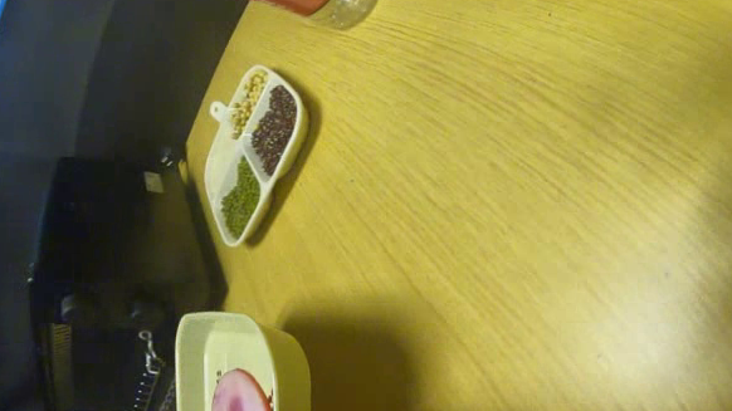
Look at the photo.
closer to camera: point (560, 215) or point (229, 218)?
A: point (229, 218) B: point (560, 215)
B
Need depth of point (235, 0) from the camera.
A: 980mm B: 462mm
B
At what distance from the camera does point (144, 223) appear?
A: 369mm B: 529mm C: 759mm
A
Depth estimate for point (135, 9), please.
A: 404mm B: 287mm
A
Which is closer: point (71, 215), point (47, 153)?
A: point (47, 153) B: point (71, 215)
B
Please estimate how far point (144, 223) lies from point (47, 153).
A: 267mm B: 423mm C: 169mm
A
